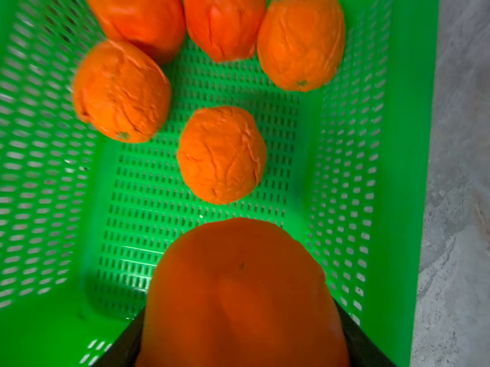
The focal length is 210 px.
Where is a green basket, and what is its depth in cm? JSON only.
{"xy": [65, 207], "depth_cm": 17.6}
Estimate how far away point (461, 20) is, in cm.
22.1
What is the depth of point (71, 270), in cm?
18.5
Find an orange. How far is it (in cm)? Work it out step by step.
Position in the image: (121, 87)
Opposite edges: (99, 130), (147, 55)
Size in the image = sqrt((147 - 99)**2 + (130 - 55)**2) = 89 px
Physical size ~ 6.5 cm
Distance from the camera = focal length * physical size / size in the image = 210 * 6.5 / 89 = 15.3 cm
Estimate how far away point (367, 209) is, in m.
0.129
